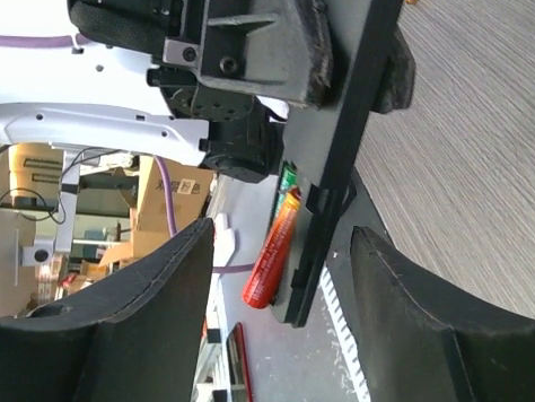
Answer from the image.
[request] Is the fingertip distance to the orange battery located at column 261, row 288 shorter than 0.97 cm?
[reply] nope
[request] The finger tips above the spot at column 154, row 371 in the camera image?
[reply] yep
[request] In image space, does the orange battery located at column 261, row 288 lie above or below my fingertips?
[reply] below
